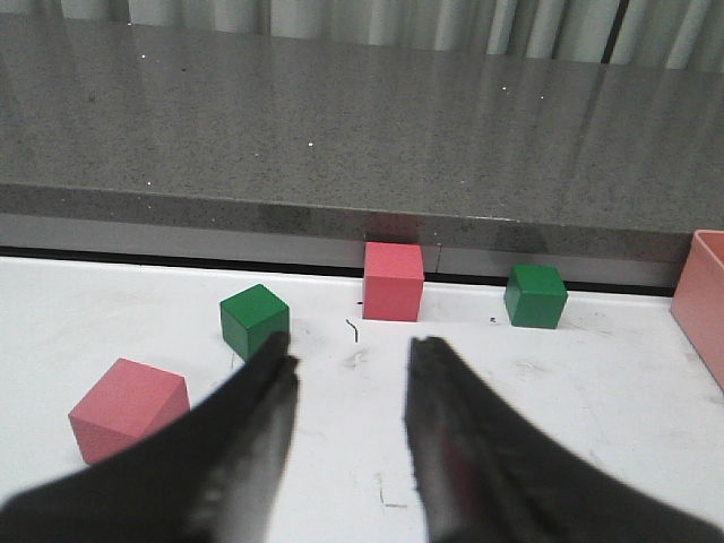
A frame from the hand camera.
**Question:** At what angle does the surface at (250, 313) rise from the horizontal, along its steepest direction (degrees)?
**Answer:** roughly 0 deg

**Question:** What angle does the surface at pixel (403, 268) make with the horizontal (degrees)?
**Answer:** roughly 1 deg

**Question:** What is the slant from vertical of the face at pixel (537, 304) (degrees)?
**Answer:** roughly 1 deg

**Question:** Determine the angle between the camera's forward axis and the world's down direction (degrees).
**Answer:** roughly 52 deg

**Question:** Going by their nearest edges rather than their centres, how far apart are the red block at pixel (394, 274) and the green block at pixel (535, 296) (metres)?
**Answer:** roughly 0.10 m

